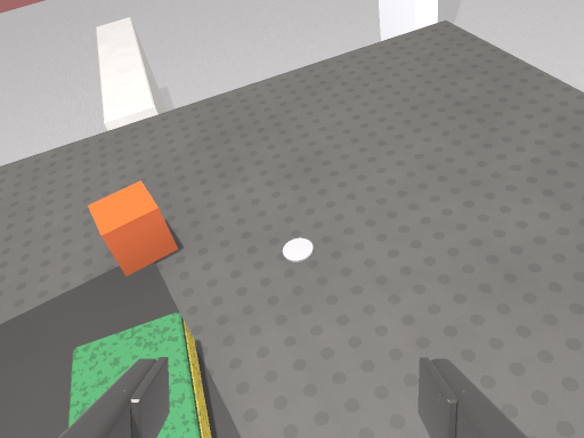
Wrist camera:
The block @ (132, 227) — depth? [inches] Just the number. 12.2
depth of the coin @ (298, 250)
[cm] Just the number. 31.5
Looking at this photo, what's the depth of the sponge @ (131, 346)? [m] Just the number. 0.249
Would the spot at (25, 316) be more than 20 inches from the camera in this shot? No
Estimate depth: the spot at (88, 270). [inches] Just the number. 13.4
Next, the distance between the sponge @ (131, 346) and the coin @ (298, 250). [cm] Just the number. 11.7
